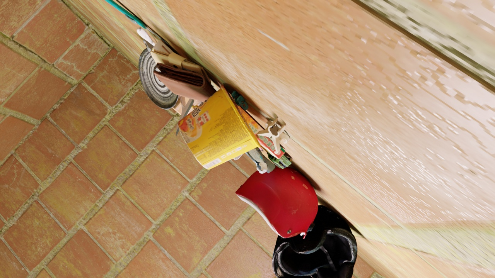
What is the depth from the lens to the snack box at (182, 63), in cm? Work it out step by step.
Opposite edges: (150, 51), (213, 91)
Actual span across the view ~ 16.9 cm
Apparent span = sqrt((213 - 150)**2 + (91 - 51)**2) = 75 px
Focal length ~ 350 px
Distance = focal length * actual span / apparent span = 350 * 16.9 / 75 = 78.9 cm
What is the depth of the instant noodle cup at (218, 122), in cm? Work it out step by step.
Opposite edges: (208, 98), (235, 158)
Actual span across the view ~ 12.3 cm
Apparent span = sqrt((235 - 208)**2 + (158 - 98)**2) = 66 px
Distance = focal length * actual span / apparent span = 350 * 12.3 / 66 = 65.2 cm
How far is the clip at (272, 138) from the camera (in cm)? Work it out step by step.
Opposite edges: (285, 123), (263, 147)
Actual span across the view ~ 5.6 cm
Apparent span = sqrt((285 - 263)**2 + (147 - 123)**2) = 33 px
Distance = focal length * actual span / apparent span = 350 * 5.6 / 33 = 59.4 cm
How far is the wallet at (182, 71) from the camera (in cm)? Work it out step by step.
Opposite edges: (151, 53), (206, 75)
Actual span across the view ~ 11.9 cm
Apparent span = sqrt((206 - 151)**2 + (75 - 53)**2) = 59 px
Distance = focal length * actual span / apparent span = 350 * 11.9 / 59 = 70.6 cm
